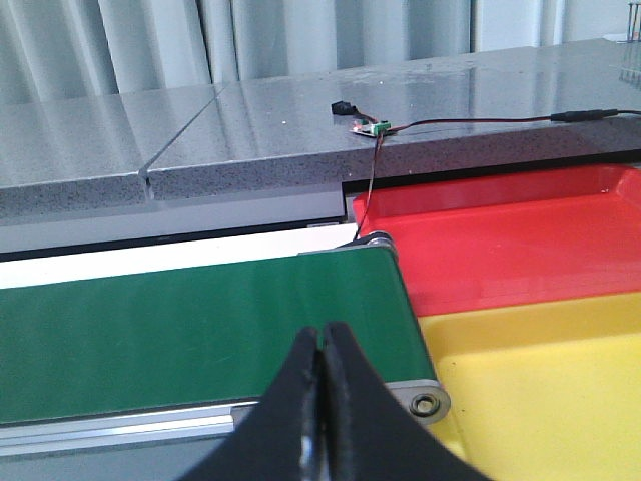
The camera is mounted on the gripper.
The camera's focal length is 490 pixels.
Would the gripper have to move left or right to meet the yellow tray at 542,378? Right.
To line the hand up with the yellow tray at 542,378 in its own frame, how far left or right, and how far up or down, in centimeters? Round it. 15 cm right and 14 cm down.
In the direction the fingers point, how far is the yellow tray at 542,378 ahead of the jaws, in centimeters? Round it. Approx. 19 cm.
